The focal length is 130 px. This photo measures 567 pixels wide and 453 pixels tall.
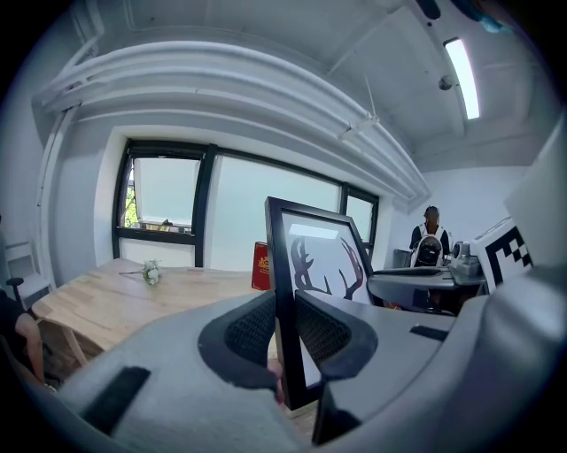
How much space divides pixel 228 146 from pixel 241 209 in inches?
24.45

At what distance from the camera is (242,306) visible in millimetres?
75

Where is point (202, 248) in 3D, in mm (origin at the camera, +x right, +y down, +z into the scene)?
(-726, 207, 1085)

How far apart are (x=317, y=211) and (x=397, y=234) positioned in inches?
108.14

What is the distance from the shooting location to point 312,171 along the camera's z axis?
4.957 feet

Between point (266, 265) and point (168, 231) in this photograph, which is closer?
point (266, 265)

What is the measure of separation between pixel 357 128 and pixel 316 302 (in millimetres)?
1312

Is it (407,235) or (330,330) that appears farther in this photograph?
(407,235)

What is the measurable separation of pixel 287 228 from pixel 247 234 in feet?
4.152

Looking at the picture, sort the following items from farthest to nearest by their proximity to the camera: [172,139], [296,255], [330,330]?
[172,139] > [296,255] > [330,330]

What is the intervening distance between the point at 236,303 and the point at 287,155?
1328mm

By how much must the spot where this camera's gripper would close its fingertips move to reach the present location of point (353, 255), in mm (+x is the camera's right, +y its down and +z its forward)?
(78, -16, 42)

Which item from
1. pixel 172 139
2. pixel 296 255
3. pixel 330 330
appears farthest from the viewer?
pixel 172 139

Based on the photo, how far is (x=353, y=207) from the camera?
187.7cm

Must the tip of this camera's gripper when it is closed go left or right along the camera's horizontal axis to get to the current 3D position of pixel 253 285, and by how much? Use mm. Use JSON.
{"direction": "left", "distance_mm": 177}

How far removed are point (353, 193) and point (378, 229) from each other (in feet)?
2.833

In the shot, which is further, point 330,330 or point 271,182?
point 271,182

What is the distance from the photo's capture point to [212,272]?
2.693ft

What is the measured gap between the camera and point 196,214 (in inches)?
41.29

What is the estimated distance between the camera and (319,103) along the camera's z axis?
2.373 ft

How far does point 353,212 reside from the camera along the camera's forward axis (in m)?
1.887

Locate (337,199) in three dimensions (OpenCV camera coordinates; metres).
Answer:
(0.761, -0.360, 1.766)

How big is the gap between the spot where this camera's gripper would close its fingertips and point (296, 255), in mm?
29

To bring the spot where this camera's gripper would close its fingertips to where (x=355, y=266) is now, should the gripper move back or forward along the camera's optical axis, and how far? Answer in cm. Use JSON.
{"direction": "forward", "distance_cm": 3.6}

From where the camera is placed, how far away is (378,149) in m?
1.119

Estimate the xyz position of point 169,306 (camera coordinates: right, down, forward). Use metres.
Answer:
(-0.479, 0.344, 0.409)

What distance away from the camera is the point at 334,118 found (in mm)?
847
